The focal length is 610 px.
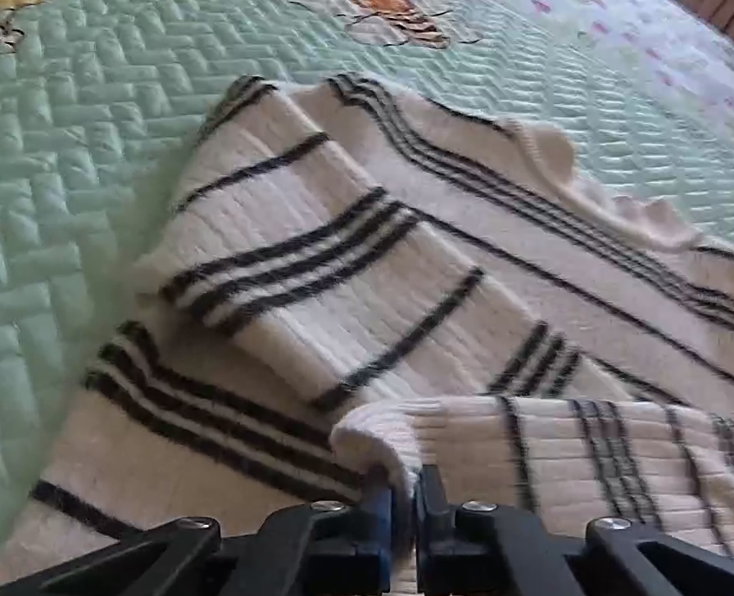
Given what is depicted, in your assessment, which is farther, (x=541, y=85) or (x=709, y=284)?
(x=541, y=85)

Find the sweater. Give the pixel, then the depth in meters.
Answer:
(396,260), 0.244 meters

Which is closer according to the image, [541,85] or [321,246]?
[321,246]

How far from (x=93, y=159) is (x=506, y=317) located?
0.195 metres

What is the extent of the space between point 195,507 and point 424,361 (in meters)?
0.095

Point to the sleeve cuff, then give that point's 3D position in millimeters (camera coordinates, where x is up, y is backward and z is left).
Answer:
(377, 440), at (-41, -172, -3)

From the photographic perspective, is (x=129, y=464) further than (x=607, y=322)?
No

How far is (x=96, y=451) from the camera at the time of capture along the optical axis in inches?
6.37

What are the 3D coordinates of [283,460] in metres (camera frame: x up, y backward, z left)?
(-0.050, -0.184, 0.026)

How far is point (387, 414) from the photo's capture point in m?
0.186

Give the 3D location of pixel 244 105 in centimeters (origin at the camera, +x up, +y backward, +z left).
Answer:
(8.7, -26.3, 5.5)

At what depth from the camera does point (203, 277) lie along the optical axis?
0.191 metres

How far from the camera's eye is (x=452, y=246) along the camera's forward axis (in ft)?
0.860

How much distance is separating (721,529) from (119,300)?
0.250 metres

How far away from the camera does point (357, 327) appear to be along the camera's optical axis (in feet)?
0.702

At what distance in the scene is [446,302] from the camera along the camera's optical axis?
23.9 centimetres

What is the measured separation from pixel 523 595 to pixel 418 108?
0.305 m

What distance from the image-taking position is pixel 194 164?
0.237 meters

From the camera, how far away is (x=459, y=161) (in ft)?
1.058
